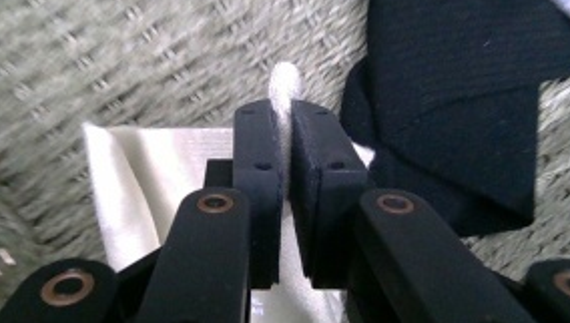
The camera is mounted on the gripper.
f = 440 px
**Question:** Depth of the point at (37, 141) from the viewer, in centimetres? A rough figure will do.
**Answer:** Its depth is about 16 centimetres.

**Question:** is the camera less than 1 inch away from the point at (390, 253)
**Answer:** no

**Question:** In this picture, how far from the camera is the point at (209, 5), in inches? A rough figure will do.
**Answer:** Looks like 6 inches.

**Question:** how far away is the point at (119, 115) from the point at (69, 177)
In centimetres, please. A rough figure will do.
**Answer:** Somewhere around 3 centimetres.

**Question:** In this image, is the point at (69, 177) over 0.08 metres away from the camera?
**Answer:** yes

